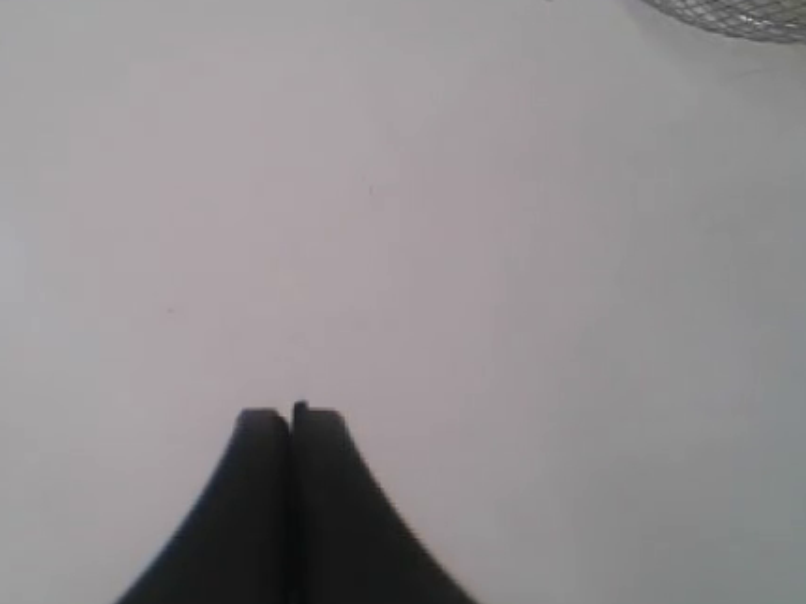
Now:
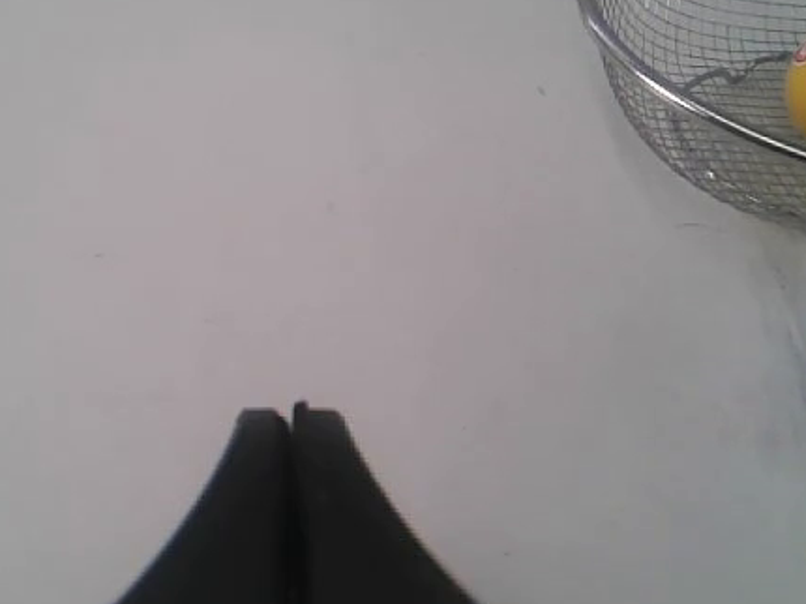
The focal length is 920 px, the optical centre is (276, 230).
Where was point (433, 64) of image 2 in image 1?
[433, 14]
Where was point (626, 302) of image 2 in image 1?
[696, 178]
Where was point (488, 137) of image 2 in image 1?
[507, 65]
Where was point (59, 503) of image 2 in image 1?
hidden
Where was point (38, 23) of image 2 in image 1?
[59, 118]
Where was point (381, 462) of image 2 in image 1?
[492, 422]
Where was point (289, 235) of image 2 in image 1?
[342, 232]
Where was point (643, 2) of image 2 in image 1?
out of view
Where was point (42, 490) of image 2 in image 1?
hidden
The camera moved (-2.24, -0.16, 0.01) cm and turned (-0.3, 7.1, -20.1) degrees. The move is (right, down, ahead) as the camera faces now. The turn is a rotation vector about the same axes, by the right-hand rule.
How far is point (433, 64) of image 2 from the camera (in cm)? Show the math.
In image 1: (433, 14)
Lens distortion: small
With the camera's turn undone = (433, 14) rotated by (0.3, -7.1, 20.1) degrees = (384, 59)
Disparity in x = 384 - 433 = -49 px
Pixels from centre = 384 - 276 = 108 px
Depth = (focal length * move right - pixels from centre * move ahead) / disparity = (920 * (-2.24) - 108 * 0.01) / (-49) = (-2060.8 - 1.08) / (-49) = -2061.88 / (-49) = 42.1 cm
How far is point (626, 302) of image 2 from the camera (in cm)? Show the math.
In image 1: (696, 178)
Lens distortion: small
With the camera's turn undone = (696, 178) rotated by (0.3, -7.1, 20.1) degrees = (561, 297)
Disparity in x = 561 - 626 = -65 px
Pixels from centre = 561 - 276 = 285 px
Depth = (focal length * move right - pixels from centre * move ahead) / disparity = (920 * (-2.24) - 285 * 0.01) / (-65) = (-2060.8 - 2.85) / (-65) = -2063.65 / (-65) = 31.7 cm
